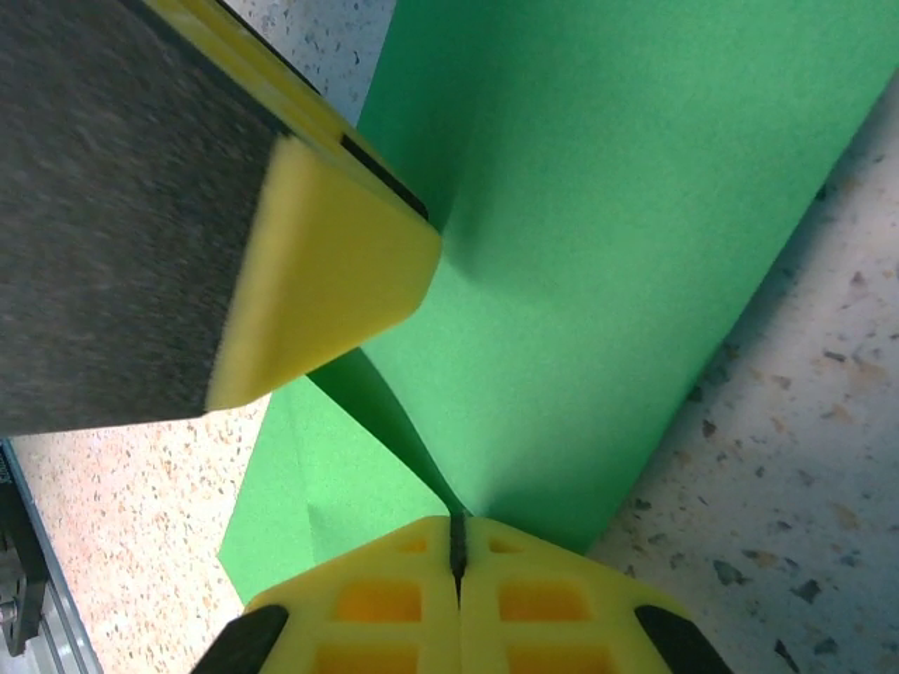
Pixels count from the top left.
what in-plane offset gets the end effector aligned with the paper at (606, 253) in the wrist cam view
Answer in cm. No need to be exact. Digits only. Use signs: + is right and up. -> (2, 5)
